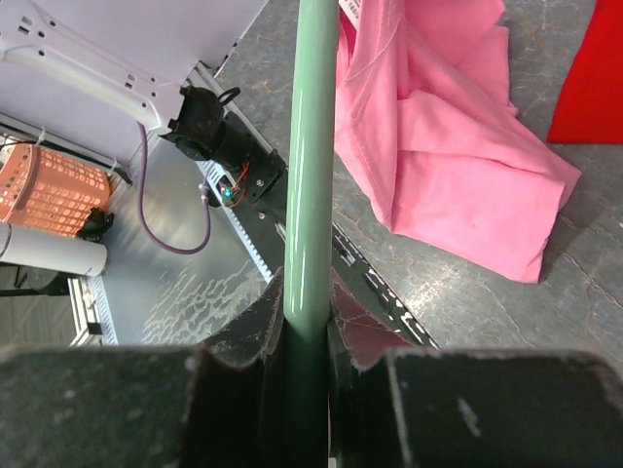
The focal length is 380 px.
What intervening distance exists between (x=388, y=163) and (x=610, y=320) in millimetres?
228

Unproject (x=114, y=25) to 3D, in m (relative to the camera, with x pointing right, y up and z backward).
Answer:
(-0.357, 0.379, -0.681)

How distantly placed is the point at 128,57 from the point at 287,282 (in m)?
0.803

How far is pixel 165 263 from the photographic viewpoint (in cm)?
68.0

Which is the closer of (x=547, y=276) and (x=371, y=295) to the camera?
(x=547, y=276)

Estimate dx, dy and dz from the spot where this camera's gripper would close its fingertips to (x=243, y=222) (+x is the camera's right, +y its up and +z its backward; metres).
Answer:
(-0.102, 0.036, -0.435)

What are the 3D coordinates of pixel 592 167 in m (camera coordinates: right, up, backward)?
(0.253, 0.061, -0.338)

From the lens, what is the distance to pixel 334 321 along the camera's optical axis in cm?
9.3

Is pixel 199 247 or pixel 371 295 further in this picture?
pixel 199 247

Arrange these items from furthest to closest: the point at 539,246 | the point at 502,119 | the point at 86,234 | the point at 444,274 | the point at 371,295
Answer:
the point at 86,234 → the point at 371,295 → the point at 444,274 → the point at 502,119 → the point at 539,246

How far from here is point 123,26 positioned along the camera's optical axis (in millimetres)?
689

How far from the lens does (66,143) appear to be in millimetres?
755

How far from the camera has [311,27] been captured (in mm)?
105

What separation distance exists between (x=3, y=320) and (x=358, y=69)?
13.974ft

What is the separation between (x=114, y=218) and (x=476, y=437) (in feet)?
3.049

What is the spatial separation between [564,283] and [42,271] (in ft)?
5.711

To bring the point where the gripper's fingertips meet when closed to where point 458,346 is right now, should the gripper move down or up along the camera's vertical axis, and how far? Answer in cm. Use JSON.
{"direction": "down", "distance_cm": 9.1}

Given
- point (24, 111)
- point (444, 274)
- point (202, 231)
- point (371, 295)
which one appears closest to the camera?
point (444, 274)

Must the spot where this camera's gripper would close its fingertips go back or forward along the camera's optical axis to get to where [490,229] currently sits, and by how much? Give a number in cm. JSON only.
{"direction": "forward", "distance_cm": 20.4}

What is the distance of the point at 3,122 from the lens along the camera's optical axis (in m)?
0.673

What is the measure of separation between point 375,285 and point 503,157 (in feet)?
0.623

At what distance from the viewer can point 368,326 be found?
90 millimetres

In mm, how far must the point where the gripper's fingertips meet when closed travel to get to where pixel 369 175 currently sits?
250

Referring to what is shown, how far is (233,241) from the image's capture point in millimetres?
590

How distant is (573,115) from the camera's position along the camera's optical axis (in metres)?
0.353

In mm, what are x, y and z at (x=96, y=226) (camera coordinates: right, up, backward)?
(-468, 18, -824)
